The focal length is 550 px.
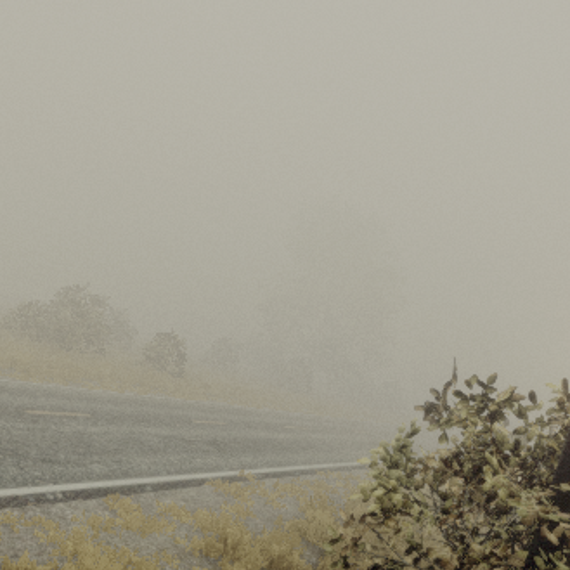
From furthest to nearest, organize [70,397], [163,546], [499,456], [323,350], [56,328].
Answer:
[323,350], [56,328], [70,397], [163,546], [499,456]

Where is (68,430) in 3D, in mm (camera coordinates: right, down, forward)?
(-4426, 3023, 10863)

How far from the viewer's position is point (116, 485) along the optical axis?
8.73 metres

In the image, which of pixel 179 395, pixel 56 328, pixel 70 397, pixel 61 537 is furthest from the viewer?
pixel 56 328

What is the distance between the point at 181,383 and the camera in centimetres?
2447

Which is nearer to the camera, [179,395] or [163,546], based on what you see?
[163,546]

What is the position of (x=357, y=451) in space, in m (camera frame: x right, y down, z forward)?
(2.79, 6.58, 21.02)

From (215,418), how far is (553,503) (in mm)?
13984

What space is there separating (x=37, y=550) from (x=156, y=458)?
4.96 metres

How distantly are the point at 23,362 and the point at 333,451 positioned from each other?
11.0m

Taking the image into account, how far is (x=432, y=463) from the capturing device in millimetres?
6248

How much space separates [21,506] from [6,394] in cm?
632

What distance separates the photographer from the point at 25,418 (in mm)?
10768

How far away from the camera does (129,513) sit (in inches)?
307

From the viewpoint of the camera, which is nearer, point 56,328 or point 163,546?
point 163,546

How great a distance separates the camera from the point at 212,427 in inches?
643

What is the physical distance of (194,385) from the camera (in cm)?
2686

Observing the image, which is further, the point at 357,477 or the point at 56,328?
the point at 56,328

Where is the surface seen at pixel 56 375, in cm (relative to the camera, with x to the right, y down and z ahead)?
(-787, 320, 1849)
